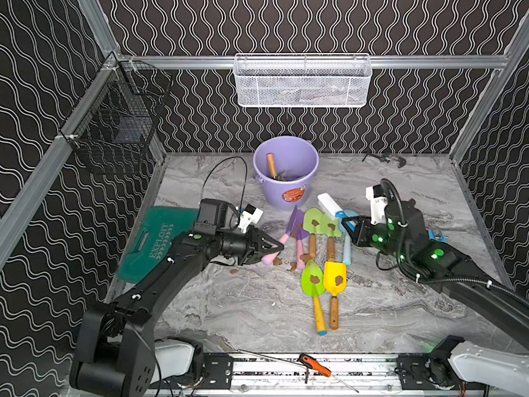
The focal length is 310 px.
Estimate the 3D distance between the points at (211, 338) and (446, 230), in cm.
79.5
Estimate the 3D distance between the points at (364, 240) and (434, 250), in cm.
15.9
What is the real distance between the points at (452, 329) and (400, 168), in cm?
56.9
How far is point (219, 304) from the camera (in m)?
0.869
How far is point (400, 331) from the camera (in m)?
0.825
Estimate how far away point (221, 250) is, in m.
0.709
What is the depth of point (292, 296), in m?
0.883
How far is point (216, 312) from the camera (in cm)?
85.7
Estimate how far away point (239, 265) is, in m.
0.760
